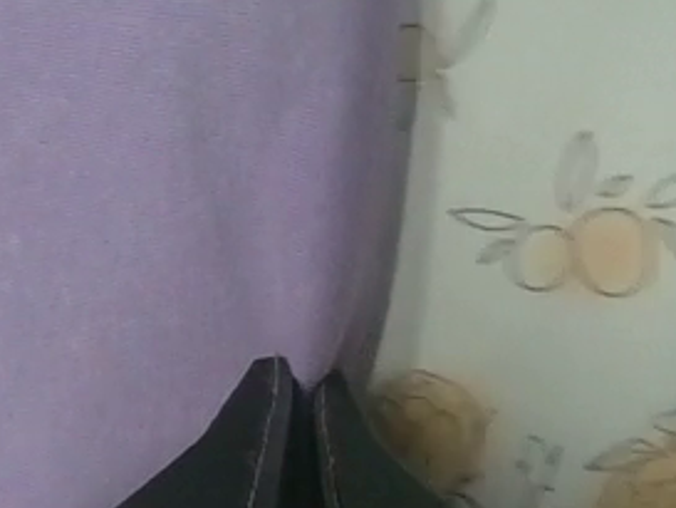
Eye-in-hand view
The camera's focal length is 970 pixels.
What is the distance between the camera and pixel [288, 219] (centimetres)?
15.4 cm
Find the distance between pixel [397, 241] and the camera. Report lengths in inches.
5.9 in
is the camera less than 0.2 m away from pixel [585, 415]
yep
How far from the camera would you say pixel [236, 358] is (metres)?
0.159 m
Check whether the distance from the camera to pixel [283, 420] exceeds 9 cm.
yep
